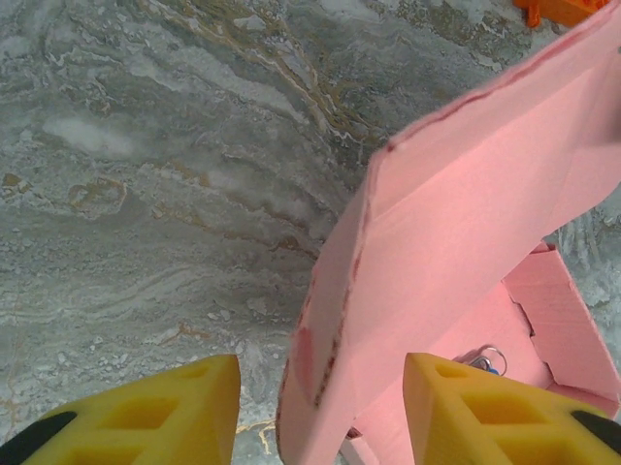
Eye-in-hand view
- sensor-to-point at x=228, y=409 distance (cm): 8
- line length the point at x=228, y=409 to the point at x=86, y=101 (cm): 15
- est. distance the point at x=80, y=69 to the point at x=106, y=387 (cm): 13
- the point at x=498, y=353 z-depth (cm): 24
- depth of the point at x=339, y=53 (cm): 21
